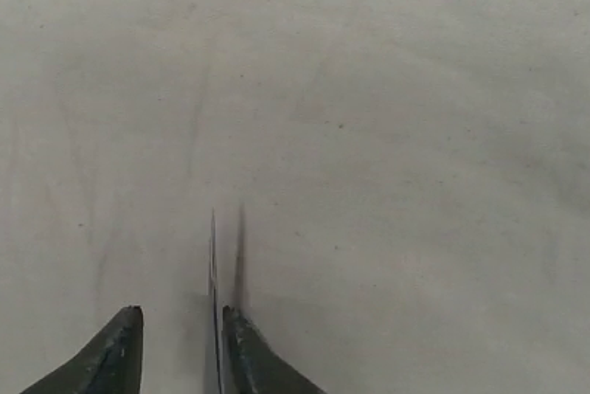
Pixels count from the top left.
Query: In gripper-forward terms, how far away is the cloth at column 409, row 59 from the tips, in millimetres?
Result: ~46 millimeters
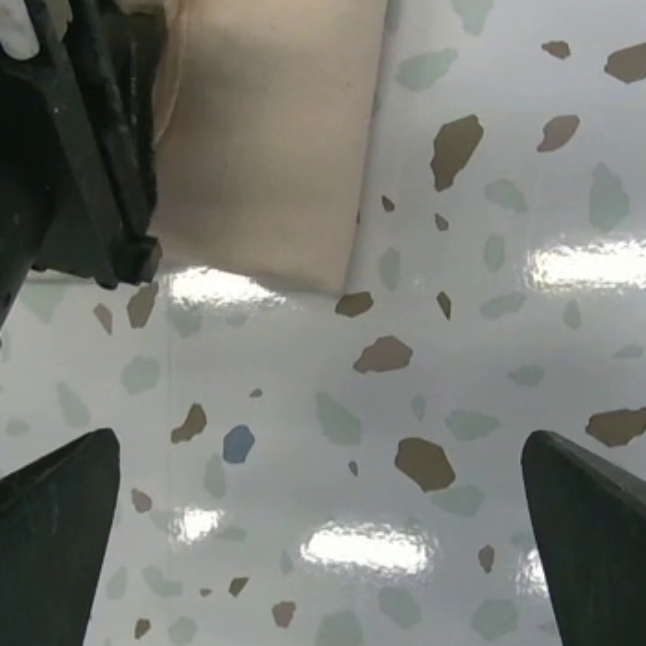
Query: In gripper-forward terms, how far away is the cloth at column 281, row 8 from the tips, in millimetres?
Result: ~144 millimeters
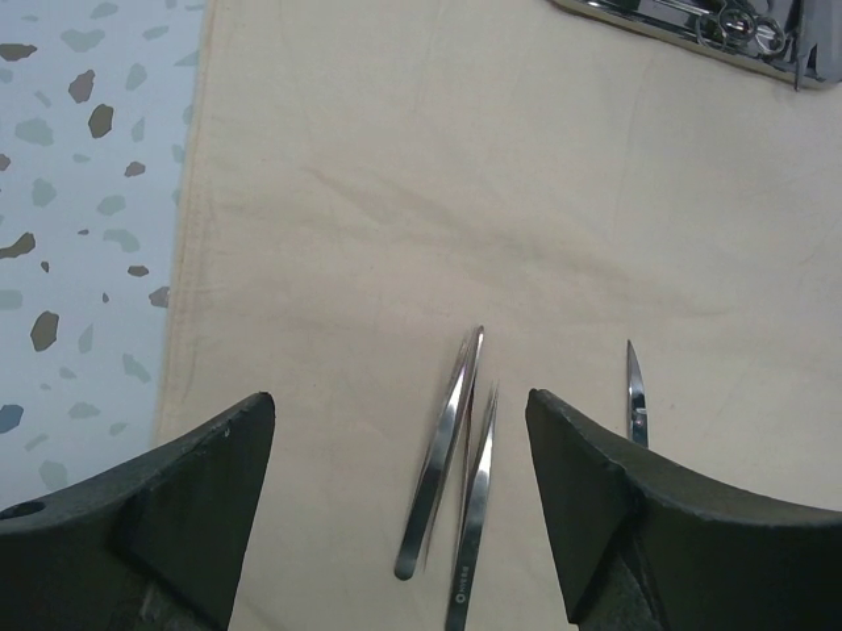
Query: In gripper-forward terms, how far away is the tweezers at column 461, row 388 from the tips, in millimetres?
Result: ~77 millimeters
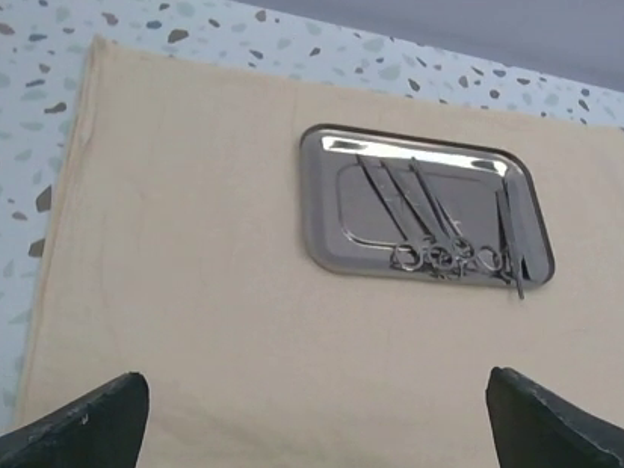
Query: In gripper-forward terms, how far away is the cloth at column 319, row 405 from the tips, in millimetres?
Result: ~144 millimeters
